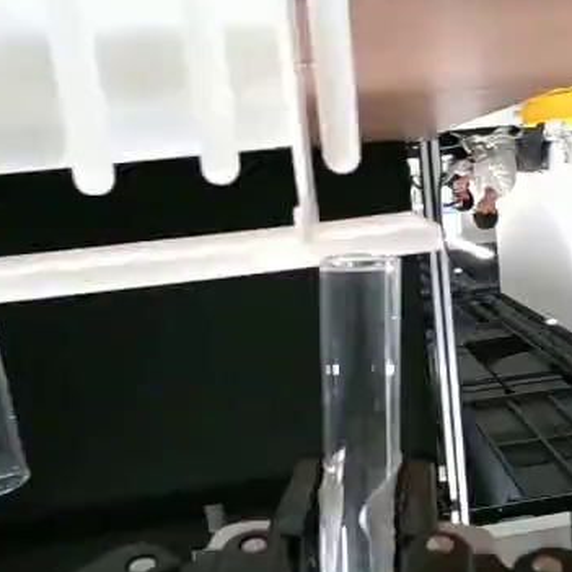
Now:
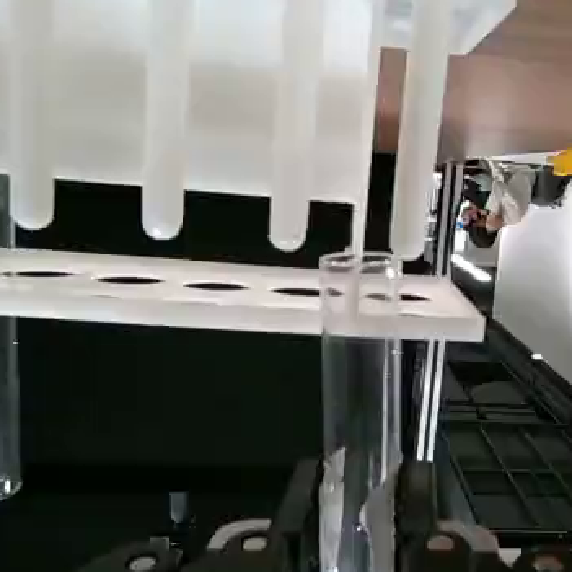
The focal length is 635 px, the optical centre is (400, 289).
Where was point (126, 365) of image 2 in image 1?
[144, 399]
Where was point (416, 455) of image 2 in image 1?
[443, 441]
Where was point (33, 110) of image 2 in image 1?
out of view
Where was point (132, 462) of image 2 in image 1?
[169, 492]
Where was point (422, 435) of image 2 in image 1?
[448, 420]
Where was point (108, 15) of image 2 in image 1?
[5, 3]
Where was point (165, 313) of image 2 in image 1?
[113, 281]
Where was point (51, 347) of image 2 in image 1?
[68, 395]
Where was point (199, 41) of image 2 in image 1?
[100, 13]
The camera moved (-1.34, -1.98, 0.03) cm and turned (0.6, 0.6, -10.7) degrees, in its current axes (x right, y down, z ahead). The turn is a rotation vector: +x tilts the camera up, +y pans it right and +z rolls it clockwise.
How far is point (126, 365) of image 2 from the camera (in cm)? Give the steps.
Same point in image 1: (144, 399)
Lens distortion: small
With the camera's turn undone = (144, 399) rotated by (-0.6, -0.6, 10.7) degrees = (119, 356)
Shift in y = 356 − 365 = -9 px, too small to triangulate
Estimated depth ≈ 137.2 cm
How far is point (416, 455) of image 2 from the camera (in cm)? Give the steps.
Same point in image 1: (443, 441)
Lens distortion: small
With the camera's turn undone = (443, 441) rotated by (-0.6, -0.6, 10.7) degrees = (407, 453)
Shift in x = 407 − 416 = -9 px, too small to triangulate
Estimated depth ≈ 145.9 cm
